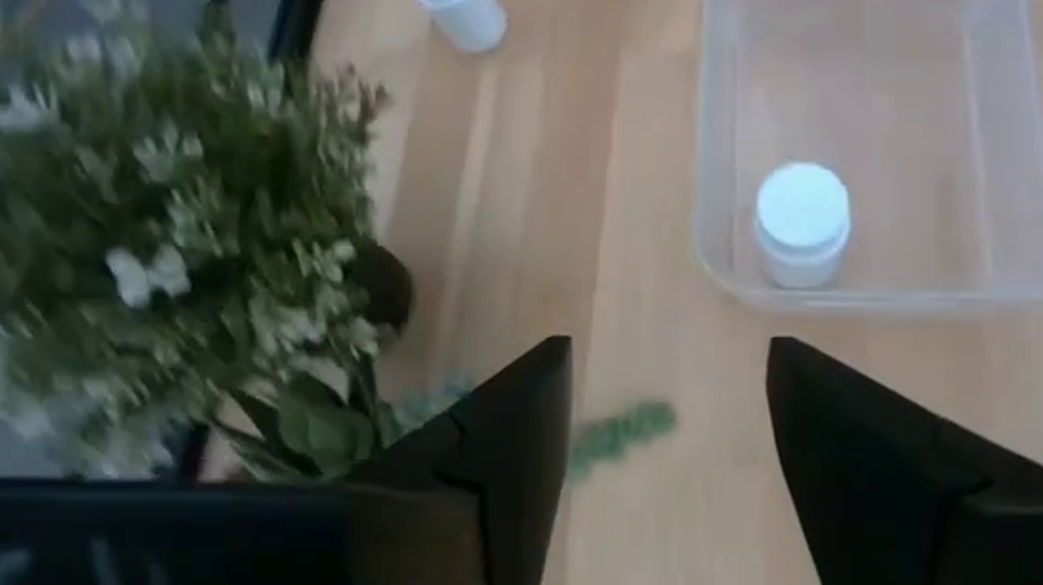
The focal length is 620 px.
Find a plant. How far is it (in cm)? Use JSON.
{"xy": [178, 204], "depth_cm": 19.6}
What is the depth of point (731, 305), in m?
0.324
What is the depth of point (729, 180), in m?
0.345
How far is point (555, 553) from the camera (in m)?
0.310
